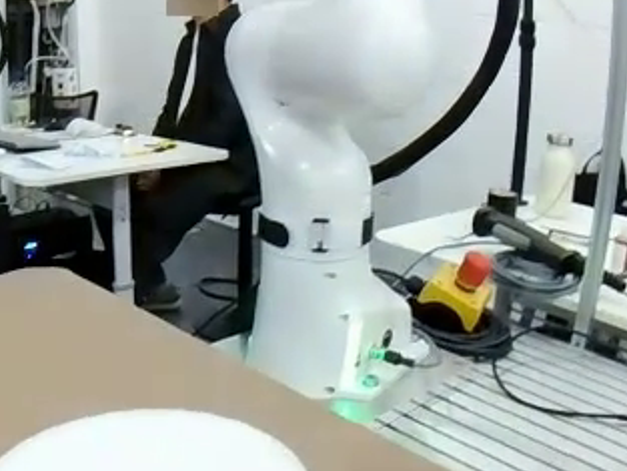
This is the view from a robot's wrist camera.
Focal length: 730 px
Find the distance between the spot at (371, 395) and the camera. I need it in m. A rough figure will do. Approximately 0.72 metres.
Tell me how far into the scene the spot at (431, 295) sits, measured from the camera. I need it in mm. Looks like 895 millimetres.
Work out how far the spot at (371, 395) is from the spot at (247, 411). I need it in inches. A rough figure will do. Approximately 11 inches.
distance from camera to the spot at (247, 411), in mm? That's 454 millimetres.
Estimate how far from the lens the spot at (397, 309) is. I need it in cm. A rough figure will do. That's 79 centimetres.
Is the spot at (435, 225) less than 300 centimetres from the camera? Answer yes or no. yes
